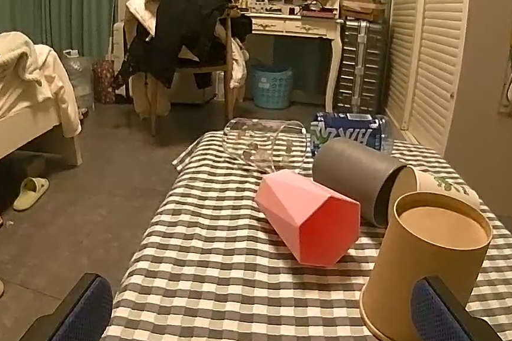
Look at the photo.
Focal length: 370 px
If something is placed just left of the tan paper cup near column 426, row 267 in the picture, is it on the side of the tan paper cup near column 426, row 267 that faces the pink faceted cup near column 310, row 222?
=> yes
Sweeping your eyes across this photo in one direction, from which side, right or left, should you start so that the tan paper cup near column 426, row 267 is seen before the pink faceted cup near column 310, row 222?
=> right
